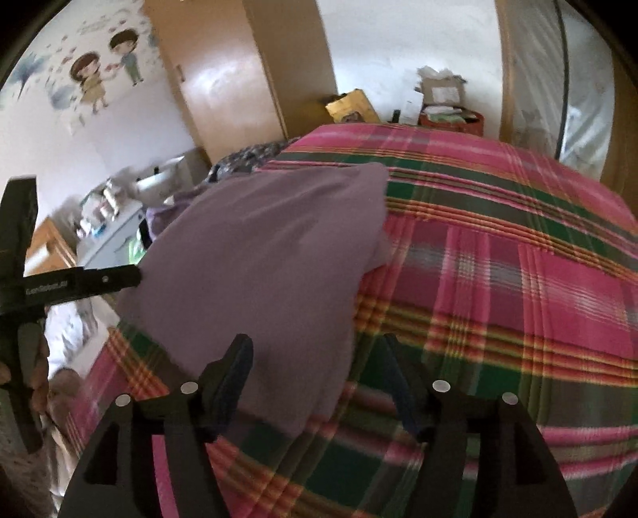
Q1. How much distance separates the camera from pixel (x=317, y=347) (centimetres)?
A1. 12.3 centimetres from the camera.

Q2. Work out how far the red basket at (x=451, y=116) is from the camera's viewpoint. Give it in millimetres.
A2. Looks like 813 millimetres.

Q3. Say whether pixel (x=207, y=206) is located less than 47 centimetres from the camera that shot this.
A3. Yep

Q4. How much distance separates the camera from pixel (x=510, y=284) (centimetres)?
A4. Roughly 15.8 centimetres from the viewpoint.

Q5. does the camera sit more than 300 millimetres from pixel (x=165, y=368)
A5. Nope

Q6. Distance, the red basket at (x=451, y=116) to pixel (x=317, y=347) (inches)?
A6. They're about 46.3 inches apart.

